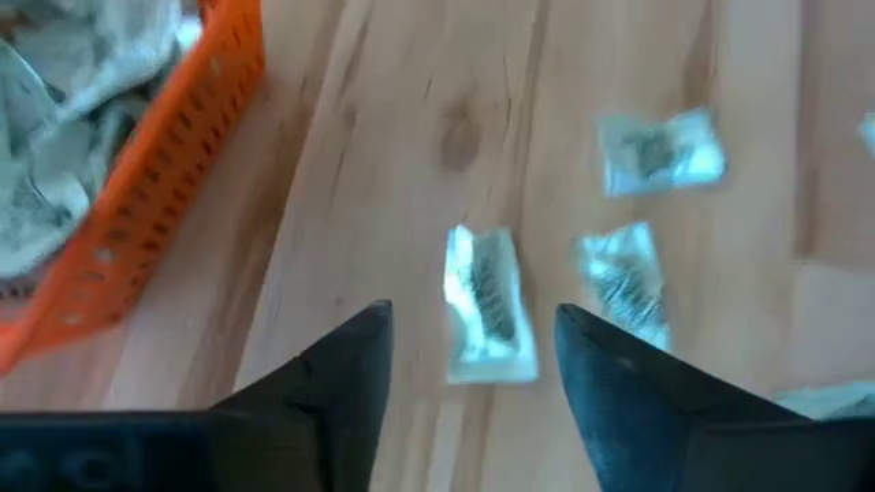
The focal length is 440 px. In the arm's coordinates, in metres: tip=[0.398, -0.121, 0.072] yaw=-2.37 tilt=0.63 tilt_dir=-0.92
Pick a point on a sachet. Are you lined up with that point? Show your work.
Sachet: at (487, 301)
Going straight down, the gripper lands at: (451, 345)
Gap right in the image ≈ 0.013 m
Gap up in the image ≈ 0.016 m
Image right, in the arm's axes = (cos(yaw), sin(yaw)) = (cos(-2.37), sin(-2.37)) = (-0.717, -0.697)
Image up, in the arm's axes = (-sin(yaw), cos(yaw)) = (0.697, -0.717)
Move = gap right × image right + gap up × image up = 0.013 × (-0.717, -0.697) + 0.016 × (0.697, -0.717) = (0.002, -0.021) m
New position = tip + move = (0.398, -0.121) + (0.002, -0.021) = (0.400, -0.142) m
Distance to move = √(0.002² + (-0.021)²) = 0.021 m
Lined up (within 0.02 m)? 0.021 ≥ 0.02, so no
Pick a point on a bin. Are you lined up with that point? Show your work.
Bin: at (123, 205)
Going straight down, the gripper lands at: (451, 345)
Gap right in the image ≈ -0.104 m
Gap up in the image ≈ 0.037 m
Image right, in the arm's axes = (cos(yaw), sin(yaw)) = (cos(-2.37), sin(-2.37)) = (-0.717, -0.697)
Image up, in the arm's axes = (-sin(yaw), cos(yaw)) = (0.697, -0.717)
Move = gap right × image right + gap up × image up = -0.104 × (-0.717, -0.697) + 0.037 × (0.697, -0.717) = (0.100, 0.046) m
New position = tip + move = (0.398, -0.121) + (0.100, 0.046) = (0.498, -0.075) m
Distance to move = √(0.100² + 0.046²) = 0.110 m
Lined up (within 0.02 m)? 0.110 ≥ 0.02, so no
